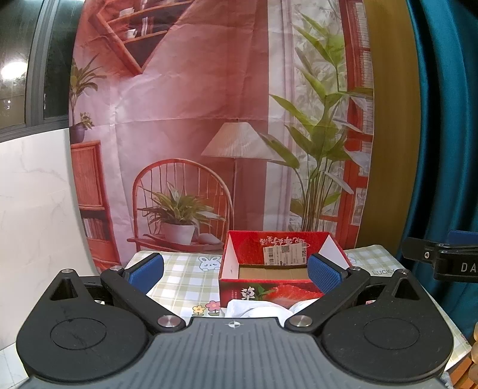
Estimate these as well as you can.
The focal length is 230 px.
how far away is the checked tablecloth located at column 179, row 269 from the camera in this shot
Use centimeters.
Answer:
The camera is 66.2 centimeters from the checked tablecloth located at column 179, row 269.
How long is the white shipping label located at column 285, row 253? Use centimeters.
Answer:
Best guess, 12.9 centimeters.
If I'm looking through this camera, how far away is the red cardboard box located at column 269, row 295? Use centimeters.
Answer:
It's roughly 43.6 centimeters from the lens.
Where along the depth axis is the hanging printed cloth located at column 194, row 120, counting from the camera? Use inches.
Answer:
That's 28.2 inches.
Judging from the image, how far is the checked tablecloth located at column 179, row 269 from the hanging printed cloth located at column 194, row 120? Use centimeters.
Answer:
49.1 centimeters or so.
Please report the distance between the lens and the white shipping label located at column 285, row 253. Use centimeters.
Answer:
Estimated at 64.5 centimeters.
